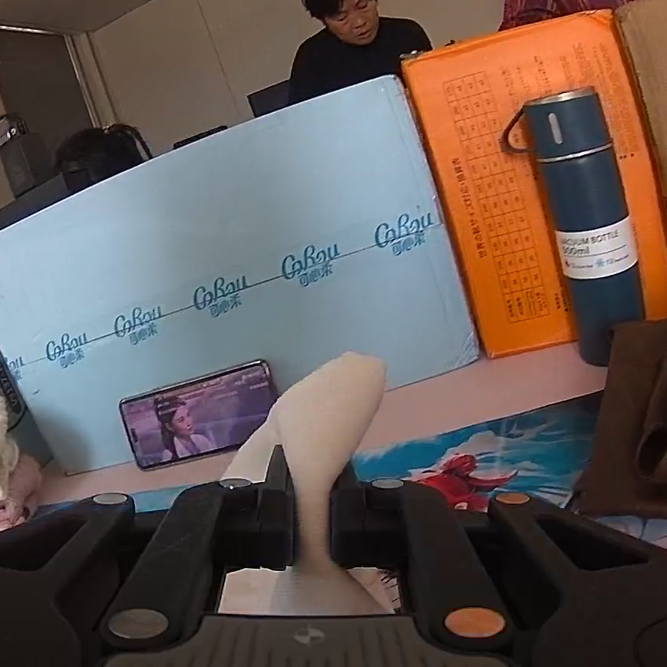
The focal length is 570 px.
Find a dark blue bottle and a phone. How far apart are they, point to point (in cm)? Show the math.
Dark blue bottle: pixel (586, 225), depth ≈ 40.0 cm
Phone: pixel (203, 413), depth ≈ 54.2 cm
Gap in the image plane ≈ 35.5 cm
Depth gap = 54.2 - 40.0 = 14.2 cm
Total distance = sqrt(gap in the image plane^2 + depth gap^2) = sqrt(35.5^2 + 14.2^2) = 38.2 cm
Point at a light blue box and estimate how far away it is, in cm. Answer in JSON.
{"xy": [210, 240], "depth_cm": 51.2}
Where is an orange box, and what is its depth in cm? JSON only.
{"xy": [494, 179], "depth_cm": 47.4}
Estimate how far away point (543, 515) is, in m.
0.081
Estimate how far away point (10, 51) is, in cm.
325.2
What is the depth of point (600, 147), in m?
0.378
